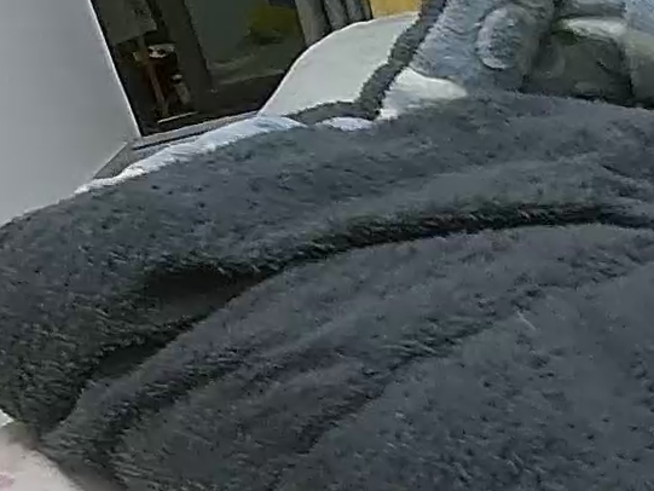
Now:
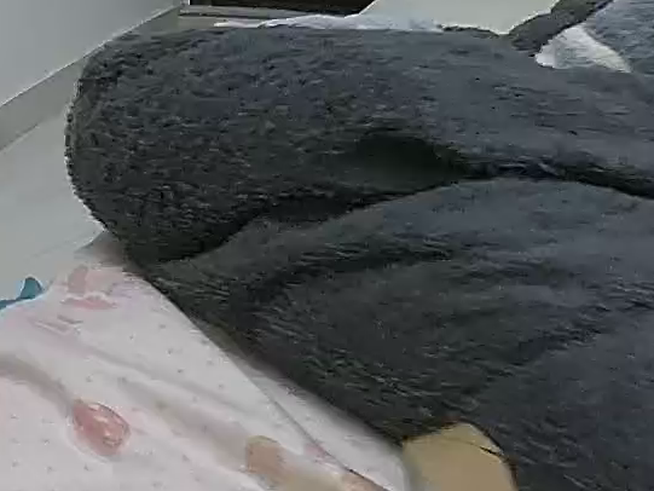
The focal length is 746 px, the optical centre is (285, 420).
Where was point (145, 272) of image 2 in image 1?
[36, 445]
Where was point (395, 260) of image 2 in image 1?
[193, 385]
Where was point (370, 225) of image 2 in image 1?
[168, 359]
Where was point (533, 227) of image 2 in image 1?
[309, 313]
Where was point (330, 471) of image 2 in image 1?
out of view
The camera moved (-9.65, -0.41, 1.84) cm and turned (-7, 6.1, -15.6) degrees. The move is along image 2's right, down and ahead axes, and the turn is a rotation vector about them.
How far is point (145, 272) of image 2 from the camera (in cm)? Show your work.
Same point in image 1: (36, 445)
Lens distortion: too large to triangulate
Estimated depth ~ 34.3 cm
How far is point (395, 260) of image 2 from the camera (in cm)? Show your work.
Same point in image 1: (193, 385)
Lens distortion: small
With the camera's turn undone = (193, 385) rotated by (7, -6.1, 15.6) degrees = (136, 257)
Disparity in x = 136 - 395 = -259 px
Pixels from centre = 136 - 285 = -149 px
Depth = (focal length * move right - pixels from centre * move ahead) / disparity = (746 * (-9.65) - (-149) * 1.84) / (-259) = (-7198.9 - (-274.16)) / (-259) = -6924.74 / (-259) = 26.7 cm
